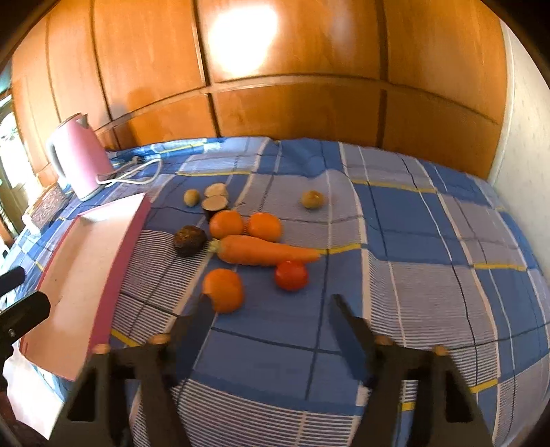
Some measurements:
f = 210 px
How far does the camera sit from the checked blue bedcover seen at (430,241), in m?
roughly 0.216 m

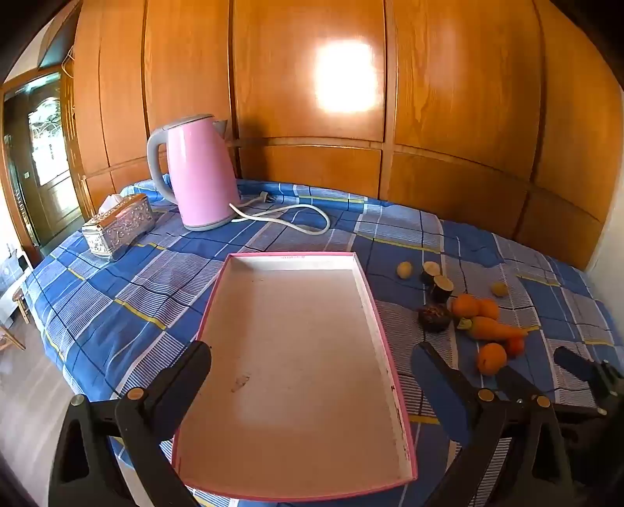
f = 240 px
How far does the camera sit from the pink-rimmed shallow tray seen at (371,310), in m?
roughly 0.263 m

